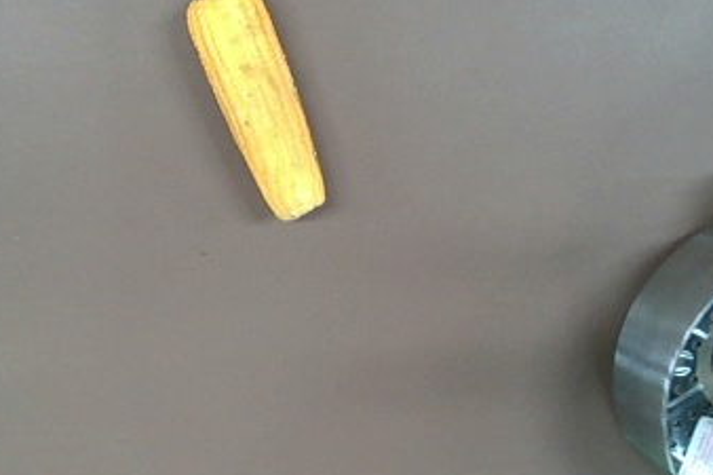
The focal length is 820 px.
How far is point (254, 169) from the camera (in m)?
0.53
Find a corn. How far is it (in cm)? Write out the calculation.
Location: (235, 34)
Endpoints: (224, 114), (295, 86)
Span in the image = √((295 - 224)² + (114 - 86)²) = 76 px
Real span ≈ 4.8 cm
Distance = focal length × real span / span in the image = 820 × 4.8 / 76 = 51.8 cm
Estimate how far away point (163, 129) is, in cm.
56.0
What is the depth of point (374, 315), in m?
0.60
